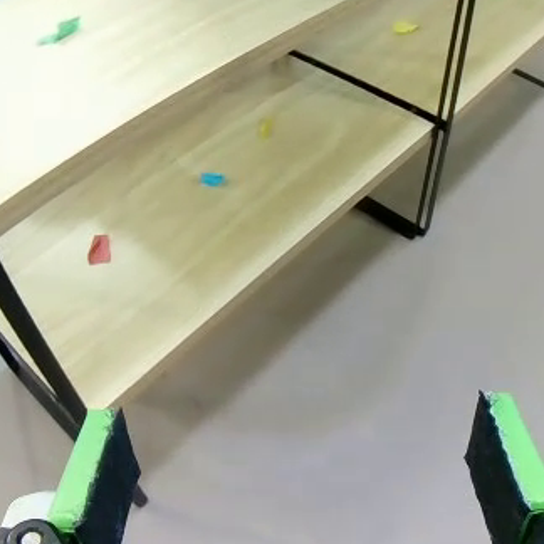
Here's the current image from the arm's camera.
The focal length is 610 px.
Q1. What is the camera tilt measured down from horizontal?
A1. 52 deg

